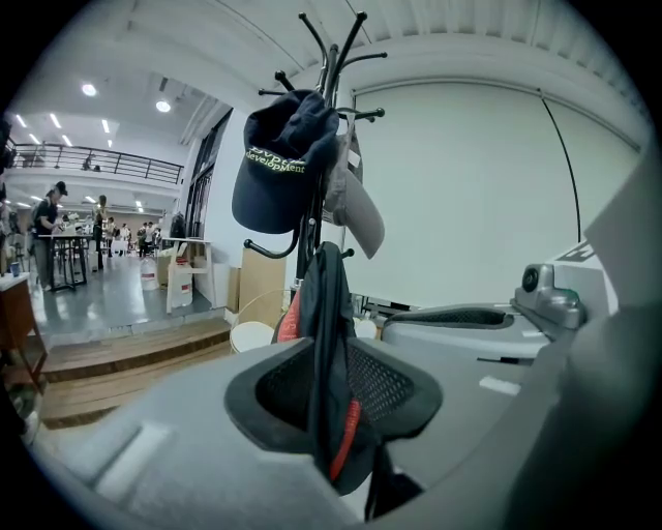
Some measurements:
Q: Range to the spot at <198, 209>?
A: 124 inches.
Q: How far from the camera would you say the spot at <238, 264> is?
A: 60 inches.
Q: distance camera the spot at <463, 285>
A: 31 inches.
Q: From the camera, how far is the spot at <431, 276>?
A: 35 inches.
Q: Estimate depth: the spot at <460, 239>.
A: 31 inches.
